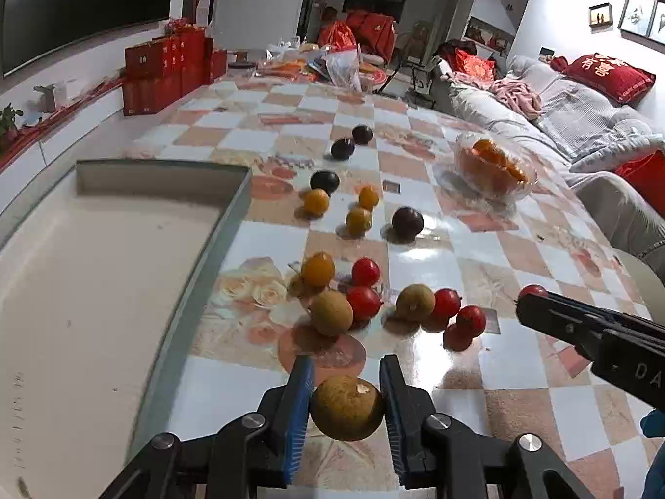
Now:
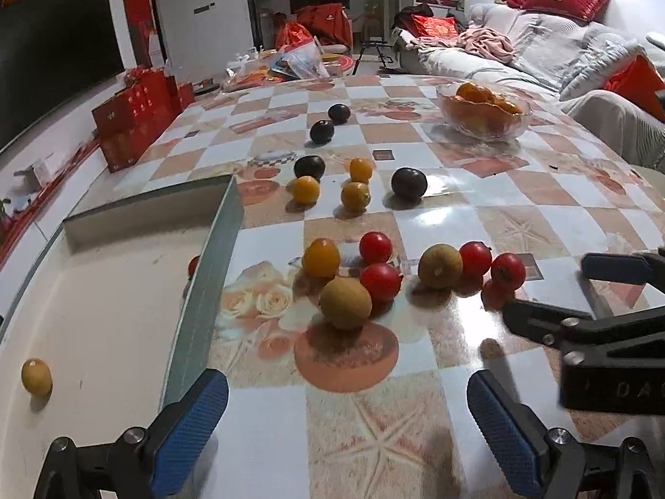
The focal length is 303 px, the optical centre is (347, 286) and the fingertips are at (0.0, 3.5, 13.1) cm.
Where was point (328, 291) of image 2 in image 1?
[318, 300]
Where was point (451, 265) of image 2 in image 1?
[425, 305]
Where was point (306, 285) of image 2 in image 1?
[300, 288]
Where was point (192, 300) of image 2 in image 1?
[203, 278]
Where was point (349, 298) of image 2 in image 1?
[334, 310]
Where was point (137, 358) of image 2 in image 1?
[132, 313]
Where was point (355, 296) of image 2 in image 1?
[340, 309]
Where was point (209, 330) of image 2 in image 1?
[208, 306]
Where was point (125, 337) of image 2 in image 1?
[121, 290]
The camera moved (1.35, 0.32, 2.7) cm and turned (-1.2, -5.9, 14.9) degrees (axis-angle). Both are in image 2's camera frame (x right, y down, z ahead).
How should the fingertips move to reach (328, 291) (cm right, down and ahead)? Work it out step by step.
In image 1: (318, 300)
Lens distortion: small
With the camera's turn undone = (318, 300) rotated by (1.2, 5.9, -14.9) degrees = (353, 297)
Disparity in x = 353 - 328 = 25 px
Pixels from centre = 353 - 347 = 6 px
Depth = (focal length * move right - pixels from centre * move ahead) / disparity = (303 * 1.35 - 6 * 2.7) / 25 = (409.05 - 16.2) / 25 = 392.85 / 25 = 15.7 cm
Right of the camera = (x - centre x) * depth / focal length = (328 - 347) * 15.7 / 303 = -1.0 cm
Down from the camera = (y - centre y) * depth / focal length = (291 - 286) * 15.7 / 303 = 0.3 cm
From the fingertips = (right, down, depth) - fingertips = (-1.0, 0.3, 15.7) - (0.0, 3.5, 13.1) = (-1.0, -3.2, 2.6) cm
Would closing now pinch that exact spot? no
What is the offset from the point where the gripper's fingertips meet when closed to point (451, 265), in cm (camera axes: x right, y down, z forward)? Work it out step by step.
In image 1: (425, 305)
Lens distortion: small
With the camera's turn undone = (425, 305) rotated by (1.2, 5.9, -14.9) degrees = (460, 274)
Disparity in x = 460 - 451 = 9 px, too small to triangulate
Depth ≈ 15.7 cm
Right of the camera ≈ 5.7 cm
Down from the camera ≈ -1.1 cm
From the fingertips = (right, down, depth) - fingertips = (5.7, -1.1, 15.7) - (0.0, 3.5, 13.1) = (5.7, -4.6, 2.6) cm
Would closing now pinch that exact spot? no
